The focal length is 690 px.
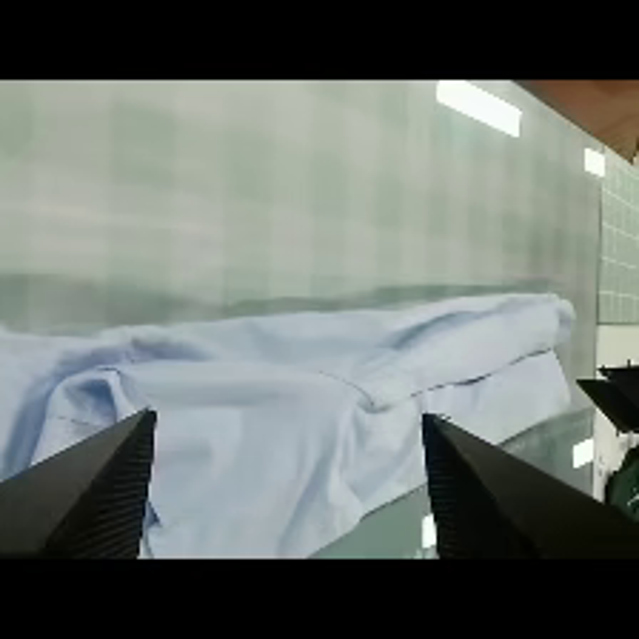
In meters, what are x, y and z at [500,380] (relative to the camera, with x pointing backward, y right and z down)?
(-0.679, 0.201, 0.050)

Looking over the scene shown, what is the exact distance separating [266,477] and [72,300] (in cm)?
17.0

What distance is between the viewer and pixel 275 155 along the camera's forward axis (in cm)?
41.8

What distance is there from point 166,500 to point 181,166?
17.6 centimetres

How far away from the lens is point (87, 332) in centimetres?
32.0

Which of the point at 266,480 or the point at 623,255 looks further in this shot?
the point at 623,255

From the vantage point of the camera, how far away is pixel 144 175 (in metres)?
0.343

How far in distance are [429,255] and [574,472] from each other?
459 mm

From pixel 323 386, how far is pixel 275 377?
0.159 ft

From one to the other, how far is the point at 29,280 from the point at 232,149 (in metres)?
0.147

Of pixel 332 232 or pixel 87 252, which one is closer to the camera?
pixel 87 252

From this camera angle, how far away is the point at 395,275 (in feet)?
1.735

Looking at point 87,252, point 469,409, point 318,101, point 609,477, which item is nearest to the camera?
point 87,252

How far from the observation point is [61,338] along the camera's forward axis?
0.310 metres

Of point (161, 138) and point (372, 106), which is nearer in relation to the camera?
point (161, 138)

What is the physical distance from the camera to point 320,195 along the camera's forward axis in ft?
1.491

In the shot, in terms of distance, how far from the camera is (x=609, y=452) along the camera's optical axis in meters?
0.987

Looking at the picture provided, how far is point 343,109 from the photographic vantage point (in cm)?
47.2

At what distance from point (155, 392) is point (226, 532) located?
0.329 ft

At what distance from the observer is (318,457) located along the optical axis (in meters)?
0.457

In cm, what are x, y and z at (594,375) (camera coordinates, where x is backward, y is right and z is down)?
(-92.9, 40.3, 6.0)

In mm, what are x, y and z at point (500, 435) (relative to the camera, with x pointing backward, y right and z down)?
(-678, 201, 104)

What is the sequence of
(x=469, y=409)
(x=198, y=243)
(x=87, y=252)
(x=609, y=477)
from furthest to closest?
(x=609, y=477), (x=469, y=409), (x=198, y=243), (x=87, y=252)
